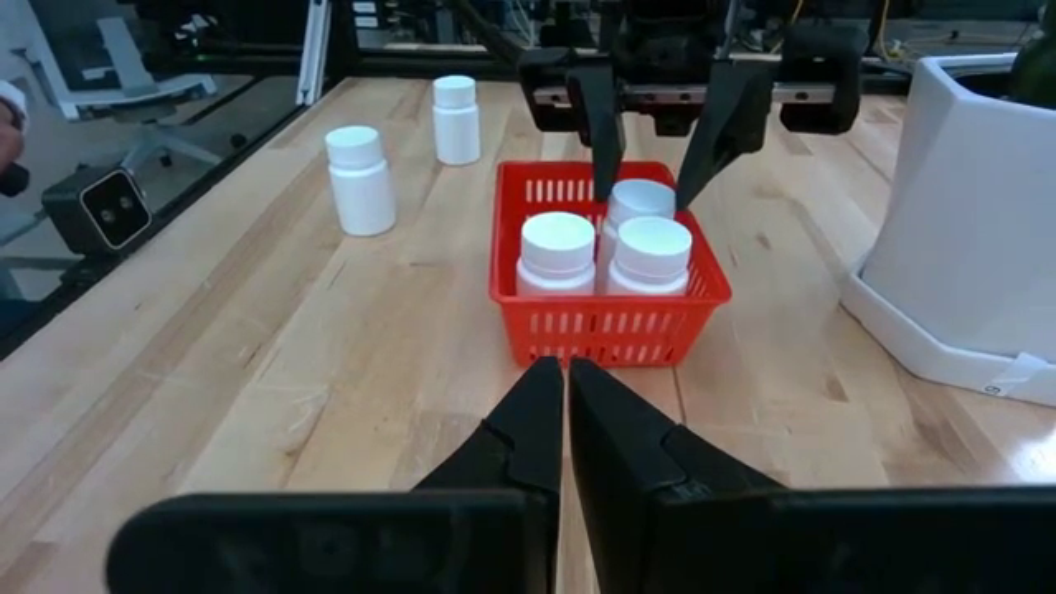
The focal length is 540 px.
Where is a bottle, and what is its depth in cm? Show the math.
Pixel: (555, 264)
Endpoints: (522, 253), (593, 253)
Apparent size = 593 - 522 = 71 px
Real size ≈ 3.3 cm
Depth = focal length * real size / apparent size = 540 * 3.3 / 71 = 25.1 cm
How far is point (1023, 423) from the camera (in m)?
0.261
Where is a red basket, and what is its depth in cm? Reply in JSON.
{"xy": [621, 330], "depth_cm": 25.9}
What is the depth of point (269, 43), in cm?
74.9
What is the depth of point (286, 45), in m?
0.741
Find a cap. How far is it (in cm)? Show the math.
Pixel: (353, 141)
Endpoints: (327, 146), (380, 146)
Apparent size = 380 - 327 = 53 px
Real size ≈ 3.4 cm
Depth = focal length * real size / apparent size = 540 * 3.4 / 53 = 34.6 cm
